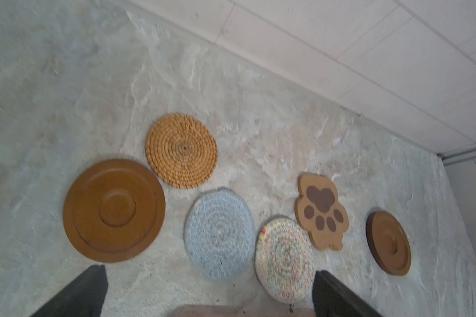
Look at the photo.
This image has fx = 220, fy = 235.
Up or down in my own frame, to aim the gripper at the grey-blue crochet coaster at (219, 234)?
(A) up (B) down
(B) down
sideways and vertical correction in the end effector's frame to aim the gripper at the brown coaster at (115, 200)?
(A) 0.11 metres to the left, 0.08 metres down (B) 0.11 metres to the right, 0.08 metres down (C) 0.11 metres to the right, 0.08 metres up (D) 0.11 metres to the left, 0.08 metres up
(A) 0.11 metres to the left, 0.08 metres down
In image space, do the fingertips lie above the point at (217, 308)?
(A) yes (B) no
(A) yes
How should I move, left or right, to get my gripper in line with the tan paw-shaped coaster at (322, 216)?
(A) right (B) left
(A) right
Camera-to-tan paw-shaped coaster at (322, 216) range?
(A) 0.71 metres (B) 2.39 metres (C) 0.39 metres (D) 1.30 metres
(C) 0.39 metres
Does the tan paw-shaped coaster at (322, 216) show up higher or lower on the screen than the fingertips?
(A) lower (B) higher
(B) higher
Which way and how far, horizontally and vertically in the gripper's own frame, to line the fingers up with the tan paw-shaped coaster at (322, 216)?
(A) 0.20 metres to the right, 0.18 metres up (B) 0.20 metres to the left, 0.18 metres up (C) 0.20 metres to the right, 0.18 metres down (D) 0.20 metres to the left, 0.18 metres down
(C) 0.20 metres to the right, 0.18 metres down
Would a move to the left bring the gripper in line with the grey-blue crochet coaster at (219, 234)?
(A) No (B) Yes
(A) No
